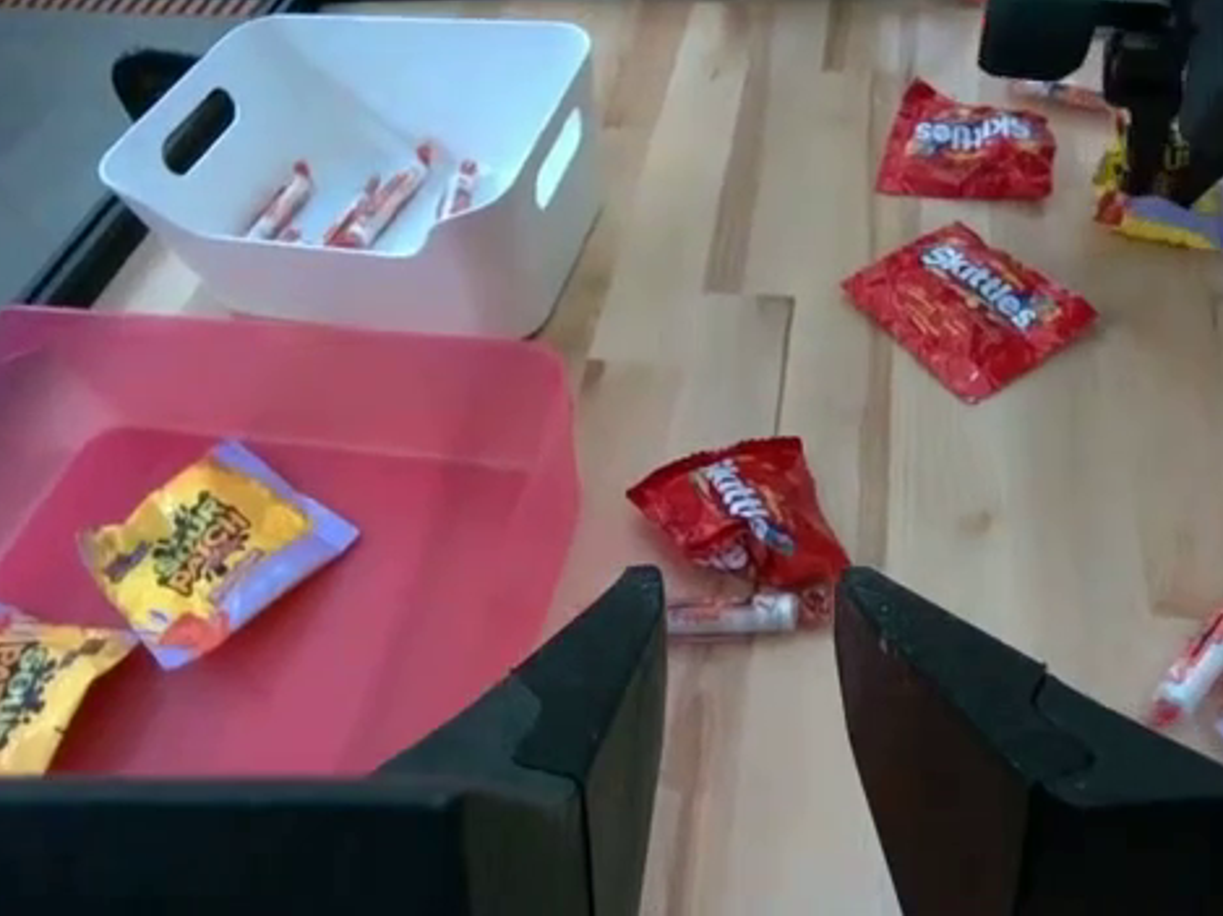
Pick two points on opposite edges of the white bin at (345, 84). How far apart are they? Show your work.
Real size: about 21.7 cm
Edge pixels: (100, 165), (598, 181)
Size in pixels = sqrt((598 - 100)^2 + (181 - 165)^2) = 498 px
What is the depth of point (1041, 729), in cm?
6.5
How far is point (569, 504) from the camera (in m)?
0.315
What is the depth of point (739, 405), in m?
0.352
